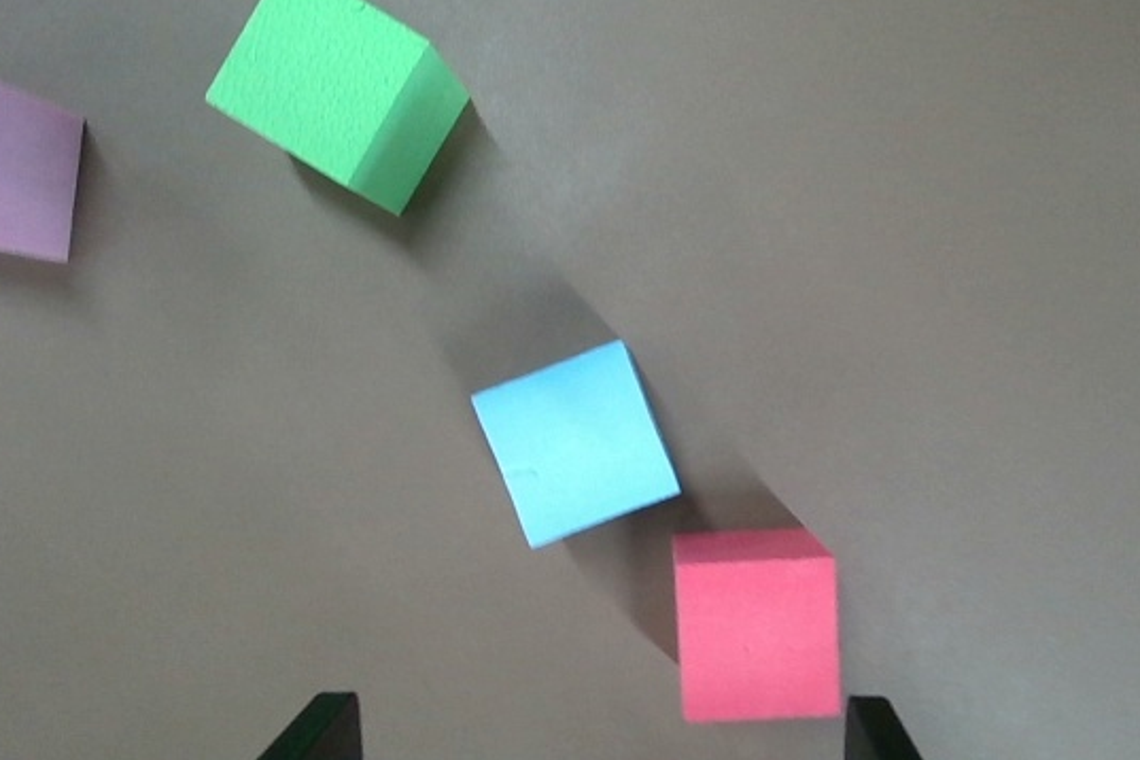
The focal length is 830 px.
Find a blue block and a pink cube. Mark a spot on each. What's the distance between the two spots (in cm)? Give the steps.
Blue block: at (574, 438), depth ≈ 30.3 cm
Pink cube: at (754, 591), depth ≈ 30.7 cm
Gap across the image ≈ 8.8 cm
Depth gap = 30.7 − 30.3 = 0.4 cm
Distance = √(gap across the image² + depth gap²) = √(8.8² + 0.4²) = 8.8 cm
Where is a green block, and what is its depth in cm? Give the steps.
Location: (323, 73)
Opposite edges: (297, 158), (386, 13)
Span in pixels = √((386 − 297)² + (158 − 13)²) = 170 px
Actual span ≈ 6.0 cm
Depth = focal length × actual span / span in pixels = 830 × 6.0 / 170 = 29.3 cm
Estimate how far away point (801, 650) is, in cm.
30.9
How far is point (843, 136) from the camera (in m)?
0.352
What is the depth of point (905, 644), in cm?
37.0
